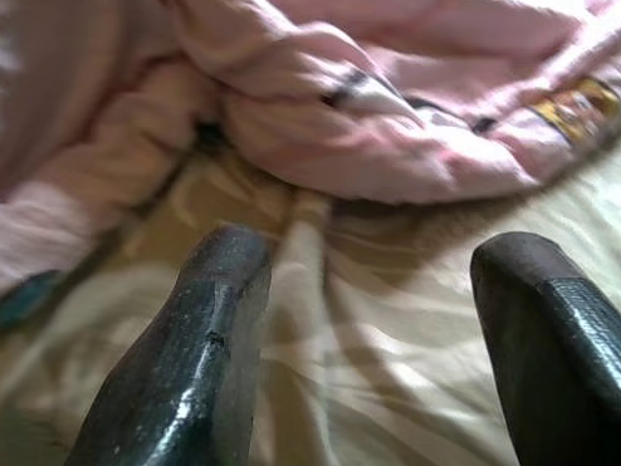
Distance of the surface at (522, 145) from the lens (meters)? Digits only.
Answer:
0.33
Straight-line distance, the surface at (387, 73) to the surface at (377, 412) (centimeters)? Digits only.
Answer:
22
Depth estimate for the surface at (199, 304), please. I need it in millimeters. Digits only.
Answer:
68
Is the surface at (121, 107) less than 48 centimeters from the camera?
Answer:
Yep
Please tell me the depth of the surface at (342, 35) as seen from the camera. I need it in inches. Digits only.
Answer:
11
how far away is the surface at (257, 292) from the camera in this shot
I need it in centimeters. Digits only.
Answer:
9
